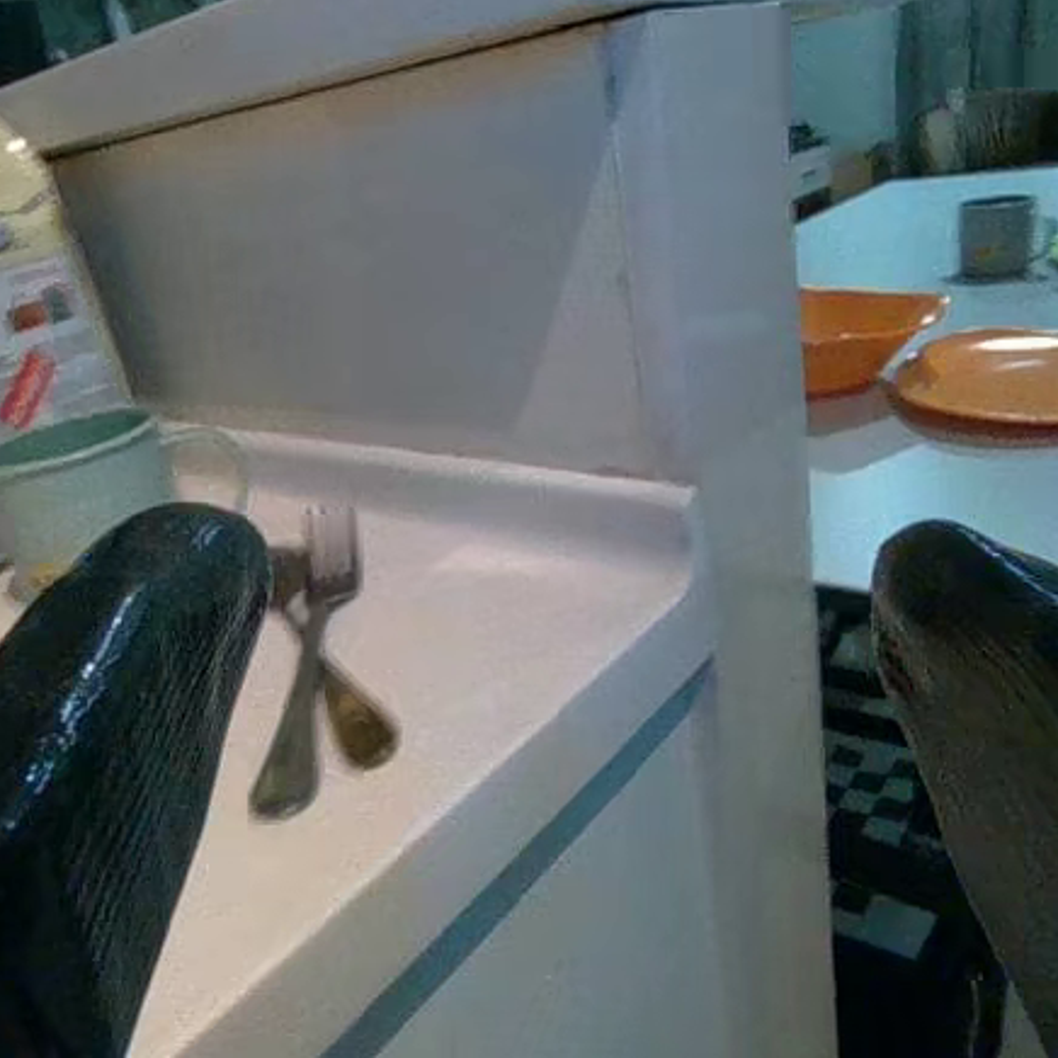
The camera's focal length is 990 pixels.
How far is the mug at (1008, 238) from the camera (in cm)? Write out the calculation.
Actual size: about 7.9 cm
Edges: (1008, 197), (1008, 275)
Apparent size = 275 - 197 = 78 px
Depth = focal length * actual size / apparent size = 990 * 7.9 / 78 = 100.3 cm
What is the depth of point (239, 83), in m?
0.395
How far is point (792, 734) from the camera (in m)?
0.464
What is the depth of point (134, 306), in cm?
57.5
